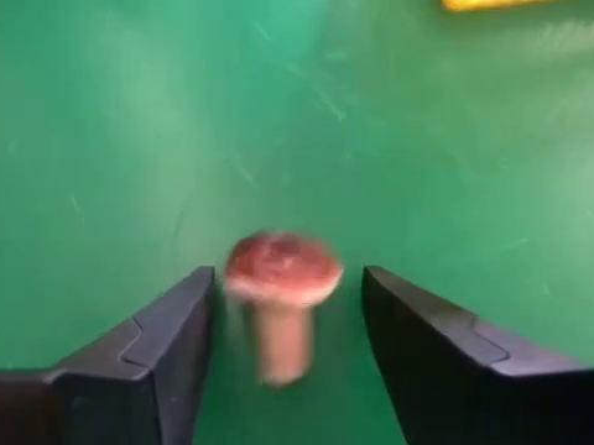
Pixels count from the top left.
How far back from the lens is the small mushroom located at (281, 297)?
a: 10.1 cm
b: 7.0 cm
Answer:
a: 10.1 cm
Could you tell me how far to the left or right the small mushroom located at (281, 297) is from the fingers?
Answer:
Left 0.5 cm.
